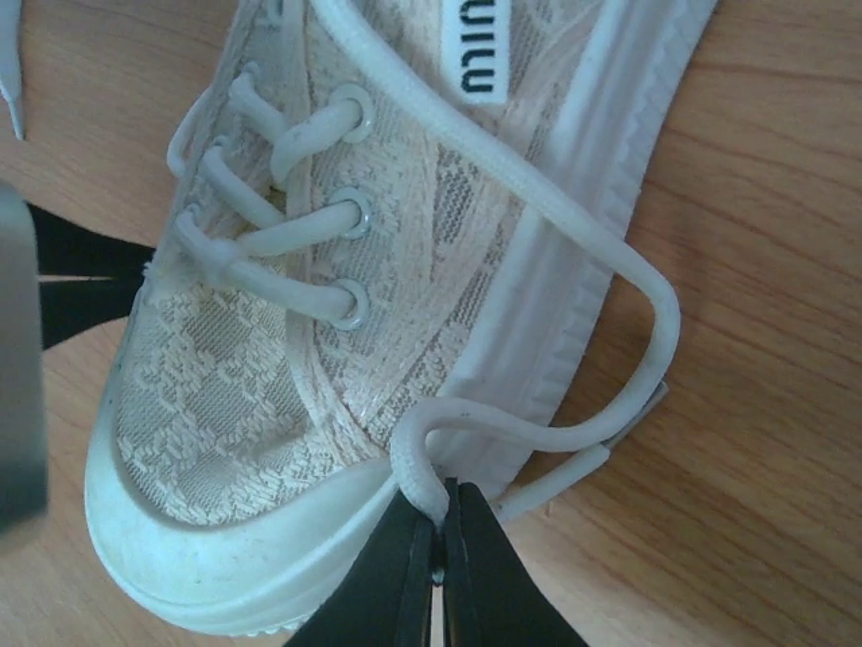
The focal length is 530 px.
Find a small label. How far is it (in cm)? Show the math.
Position in the image: (480, 70)
Endpoints: (442, 52), (509, 52)
Apparent size = 509 − 442 = 67 px
Physical size ≈ 1.1 cm
Distance from the camera = focal length × physical size ÷ apparent size = 530 × 1.1 ÷ 67 = 8.7 cm
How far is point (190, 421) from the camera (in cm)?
11.5
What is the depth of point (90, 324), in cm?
12.1
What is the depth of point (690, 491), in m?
0.11
